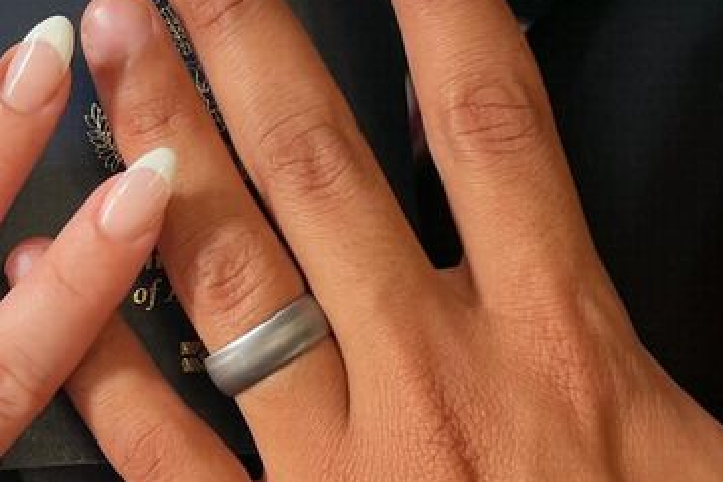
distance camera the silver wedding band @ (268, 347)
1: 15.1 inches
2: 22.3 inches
1: 15.1 inches

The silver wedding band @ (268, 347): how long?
0.9 inches

